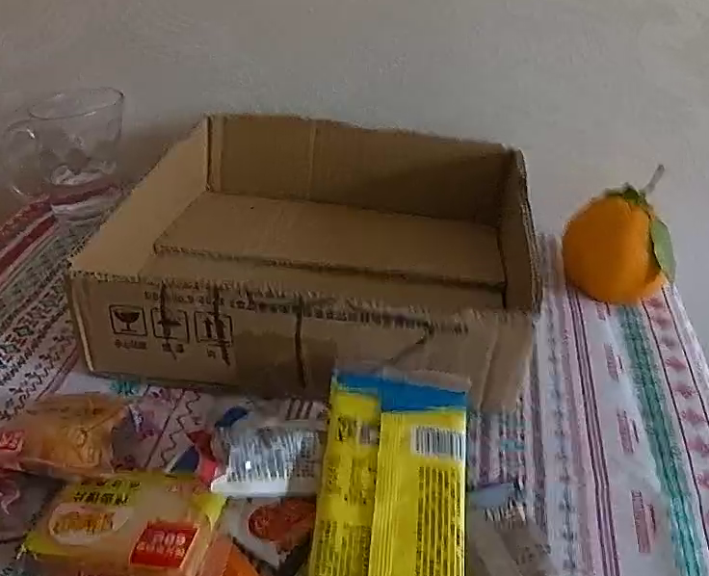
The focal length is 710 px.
(1) Check whether the distance from the camera to the orange @ (615, 252) is below 120 cm. Return a boolean.
Solution: true
(2) Next: the point at (358, 427) or the point at (124, 568), which is closer to the camera?
Solution: point at (124, 568)
(3) Let me know the depth of the point at (184, 259). I need it in centimetres. Leave out the unit.
Solution: 49.0
(4) depth check: the point at (139, 152) beyond the point at (40, 286)? Return a boolean.
Solution: true
(5) The point at (72, 481) is how far from the camera? I need it in centimetres. Leave out the unit.
Solution: 30.4
(6) Compute the depth of the point at (206, 479) in camera coordinates. I need it in centimetres. Leave out the unit.
Solution: 29.3
(7) I'd like to know the distance between the point at (358, 427) and the orange @ (615, 252). I need it in centimetres. Leave out the unit.
Solution: 26.5
